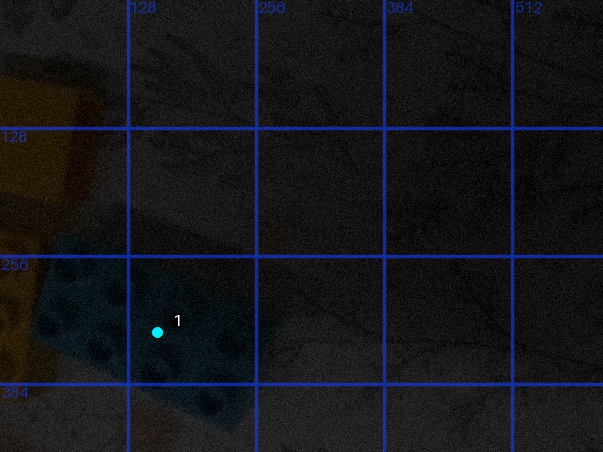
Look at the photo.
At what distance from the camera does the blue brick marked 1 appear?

0.153 m

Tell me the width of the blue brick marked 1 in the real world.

0.033 m

